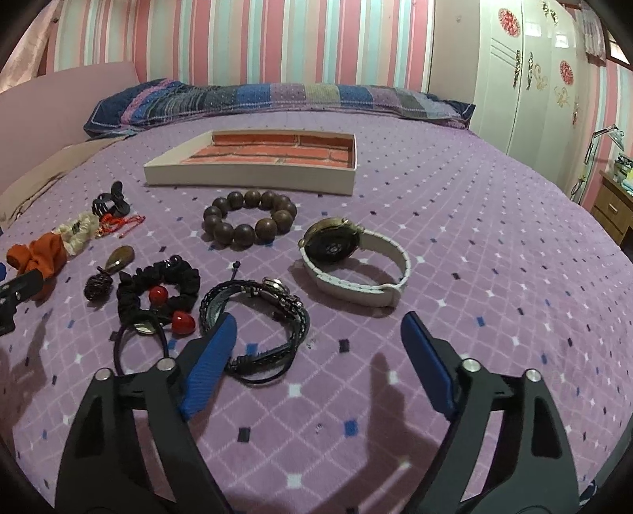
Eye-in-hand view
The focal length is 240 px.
<question>dist the brick-patterned tray seen at column 253, row 176 to the brown pendant seen at column 114, row 261, in centimeters? Round it. Write numbers in words.</question>
<answer>Twenty centimetres</answer>
<question>dist pixel column 319, row 389 to pixel column 512, row 234, in centimeters? Round it. Write numbers in words.</question>
<answer>Thirty-one centimetres</answer>
<question>dist the striped pillow seen at column 277, row 99 to the purple diamond-patterned bedspread seen at column 474, row 221, in centimeters? Round it. Write numbers in words.</question>
<answer>One hundred three centimetres</answer>
<question>dist pixel column 167, row 222 to the white-strapped watch seen at column 352, row 263, in centimeters? Round it. Write numbers in words.</question>
<answer>Twenty centimetres</answer>
<question>dist pixel column 155, row 142 to pixel column 455, row 268, in centimeters? Round it. Write numbers in words.</question>
<answer>Eighty-four centimetres</answer>
<question>dist pixel column 283, row 393 to pixel column 315, row 307, in centimeters? Round it. Write numbers in words.</question>
<answer>Six centimetres</answer>
<question>Distance from camera to the striped pillow seen at column 277, row 99 minus distance to the purple diamond-patterned bedspread seen at column 474, row 221: what is it, in centimeters? Round it. Write numbers in words.</question>
<answer>Sixty-nine centimetres</answer>
